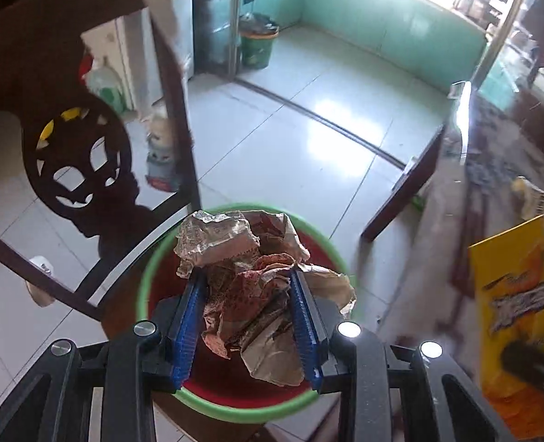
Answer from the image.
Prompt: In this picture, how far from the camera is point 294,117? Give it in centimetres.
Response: Approx. 147.0 centimetres

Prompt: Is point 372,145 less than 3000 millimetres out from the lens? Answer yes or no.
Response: Yes

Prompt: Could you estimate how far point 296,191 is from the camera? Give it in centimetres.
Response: Approx. 121.1 centimetres

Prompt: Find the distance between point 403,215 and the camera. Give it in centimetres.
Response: Approx. 123.0 centimetres

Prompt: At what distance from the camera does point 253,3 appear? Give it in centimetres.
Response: Approx. 158.3 centimetres

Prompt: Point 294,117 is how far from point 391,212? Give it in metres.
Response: Approx. 0.797 metres

